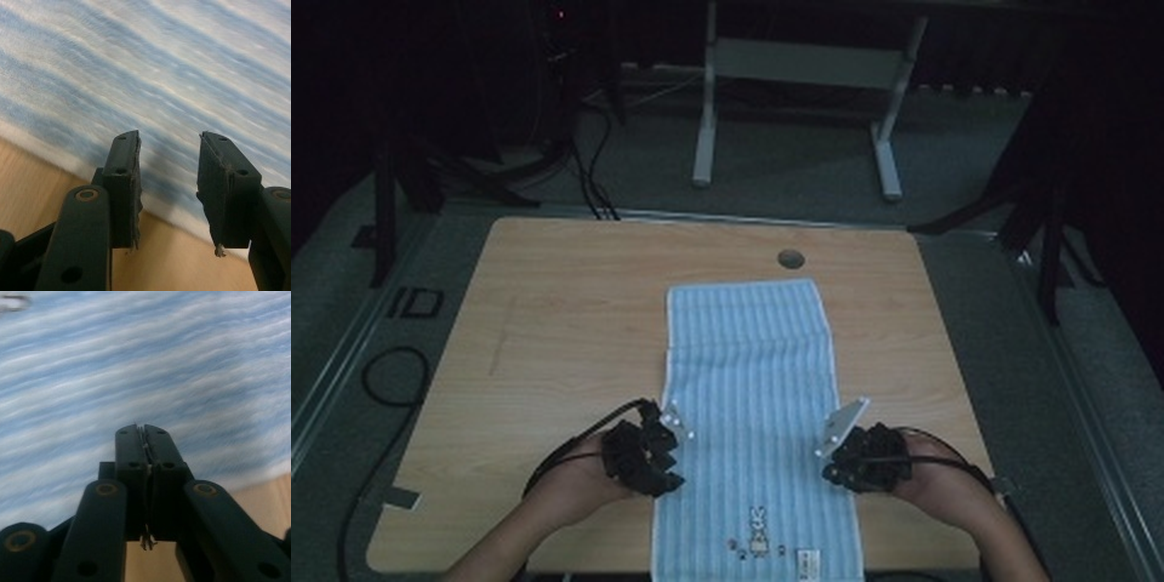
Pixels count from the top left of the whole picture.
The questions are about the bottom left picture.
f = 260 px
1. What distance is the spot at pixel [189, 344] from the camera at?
14.1 cm.
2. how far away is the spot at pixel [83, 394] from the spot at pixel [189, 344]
6.1 cm.
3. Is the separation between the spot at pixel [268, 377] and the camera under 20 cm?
Yes.
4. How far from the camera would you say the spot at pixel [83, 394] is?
13.2 cm.
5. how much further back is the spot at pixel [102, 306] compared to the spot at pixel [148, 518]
5.0 cm.
